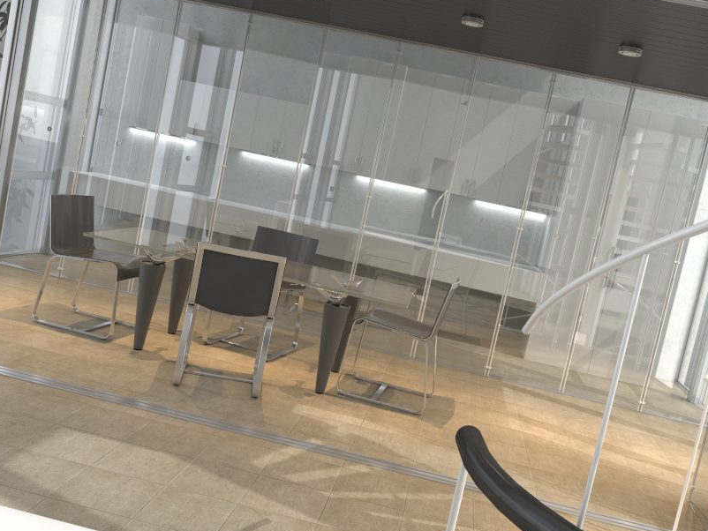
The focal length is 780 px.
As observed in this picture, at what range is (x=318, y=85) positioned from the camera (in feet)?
22.5

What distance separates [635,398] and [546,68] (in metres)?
2.91

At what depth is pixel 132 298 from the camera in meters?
7.07

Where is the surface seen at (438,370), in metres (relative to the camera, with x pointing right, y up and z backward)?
(0.72, -0.90, -6.68)

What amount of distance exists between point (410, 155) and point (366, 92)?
669 mm

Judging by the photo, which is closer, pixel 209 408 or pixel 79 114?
pixel 209 408

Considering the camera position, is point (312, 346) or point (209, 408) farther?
point (312, 346)

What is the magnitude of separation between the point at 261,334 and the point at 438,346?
6.53ft

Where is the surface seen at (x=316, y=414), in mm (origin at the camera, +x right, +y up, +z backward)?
(-232, -925, -4892)

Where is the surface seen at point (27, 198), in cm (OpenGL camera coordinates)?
(-301, 62, -731)

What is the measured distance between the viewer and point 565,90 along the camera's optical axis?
6509mm

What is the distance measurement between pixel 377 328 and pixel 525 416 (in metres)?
1.66

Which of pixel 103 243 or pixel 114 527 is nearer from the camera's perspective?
pixel 114 527

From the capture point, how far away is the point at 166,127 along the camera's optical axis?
23.2 ft

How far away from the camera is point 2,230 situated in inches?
291

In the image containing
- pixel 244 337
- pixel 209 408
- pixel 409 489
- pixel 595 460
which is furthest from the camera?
pixel 244 337

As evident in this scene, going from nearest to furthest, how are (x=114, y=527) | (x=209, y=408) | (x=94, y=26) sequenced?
(x=114, y=527) < (x=209, y=408) < (x=94, y=26)

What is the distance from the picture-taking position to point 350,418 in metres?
4.94

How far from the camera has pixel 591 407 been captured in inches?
256

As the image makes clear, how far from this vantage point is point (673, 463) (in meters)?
5.37

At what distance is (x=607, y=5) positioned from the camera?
4256 millimetres

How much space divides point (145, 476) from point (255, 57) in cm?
431

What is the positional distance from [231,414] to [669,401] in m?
3.98
